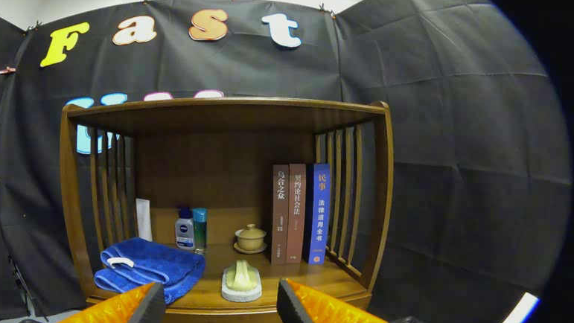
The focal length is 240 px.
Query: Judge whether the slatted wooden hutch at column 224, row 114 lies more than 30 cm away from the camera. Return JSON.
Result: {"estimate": true}
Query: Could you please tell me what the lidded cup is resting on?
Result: It is resting on a matching saucer inside the wooden shelf unit.
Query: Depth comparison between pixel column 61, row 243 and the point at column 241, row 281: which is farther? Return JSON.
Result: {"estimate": "pixel column 61, row 243"}
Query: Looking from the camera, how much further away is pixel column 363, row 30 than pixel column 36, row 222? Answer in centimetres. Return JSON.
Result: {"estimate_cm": 47}
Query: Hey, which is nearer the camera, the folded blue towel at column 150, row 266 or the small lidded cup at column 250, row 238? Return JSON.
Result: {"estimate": "folded blue towel"}
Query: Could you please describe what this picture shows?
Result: A wooden shelf unit with slatted sides holds books, a lidded cup, bottles, a towel and a pale object, in front of a dark backdrop with colourful letters, with orange gripper fingers at the bottom.
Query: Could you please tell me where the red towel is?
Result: The towel is actually blue, and it lies at the left front of the wooden shelf unit.
